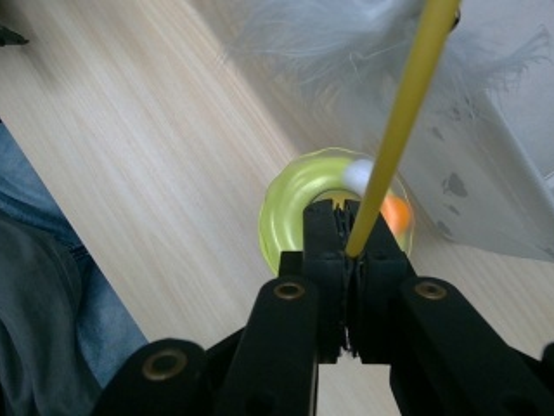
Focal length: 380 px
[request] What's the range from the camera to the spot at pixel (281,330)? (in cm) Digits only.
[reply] 6.3
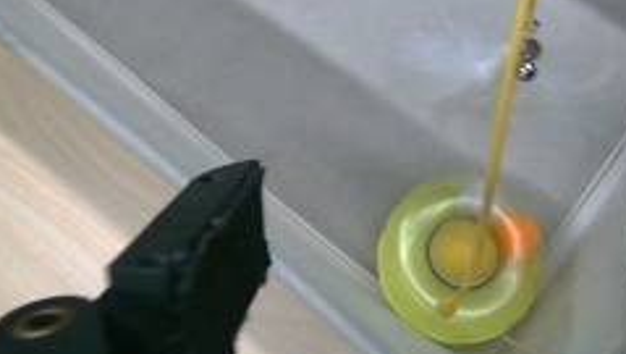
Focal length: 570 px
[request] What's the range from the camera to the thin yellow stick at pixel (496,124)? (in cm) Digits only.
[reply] 34.1
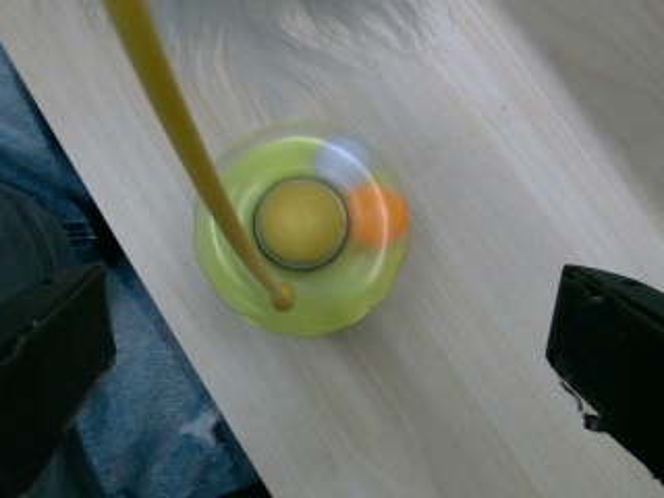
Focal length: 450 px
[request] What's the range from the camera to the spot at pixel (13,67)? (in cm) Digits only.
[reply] 26.0
